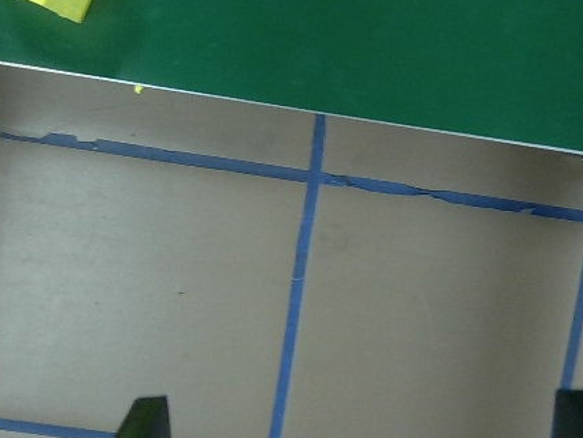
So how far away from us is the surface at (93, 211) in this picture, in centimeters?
51.5 centimetres
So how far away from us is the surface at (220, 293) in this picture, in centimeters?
52.6 centimetres
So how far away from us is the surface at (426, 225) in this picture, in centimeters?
51.9 centimetres
